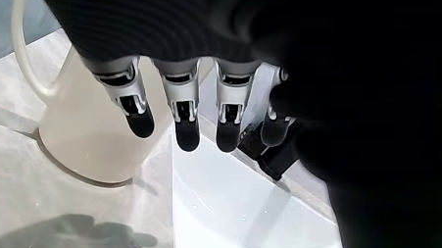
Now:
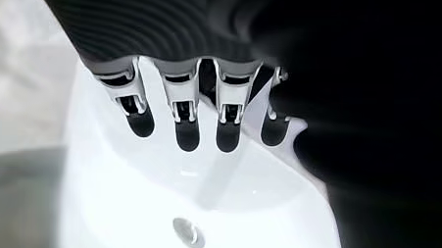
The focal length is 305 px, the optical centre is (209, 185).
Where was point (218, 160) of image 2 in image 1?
[262, 209]
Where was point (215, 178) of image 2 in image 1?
[259, 226]
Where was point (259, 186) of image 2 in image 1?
[299, 234]
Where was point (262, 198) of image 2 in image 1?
[301, 245]
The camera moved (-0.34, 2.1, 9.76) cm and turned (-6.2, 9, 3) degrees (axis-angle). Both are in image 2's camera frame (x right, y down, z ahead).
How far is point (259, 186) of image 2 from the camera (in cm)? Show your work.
Match in image 1: (299, 234)
Lens distortion: small
Without the rotation = (299, 234) rotated by (6.2, -9, -3) degrees = (250, 196)
Shift in y = 196 − 186 = 10 px
Pixels from centre = 196 − 185 = 11 px
Depth = (focal length × move down − pixels from centre × move ahead) / shift = (305 × 2.1 − 11 × 9.76) / 10 = (640.5 − 107.36) / 10 = 533.14 / 10 = 53.3 cm
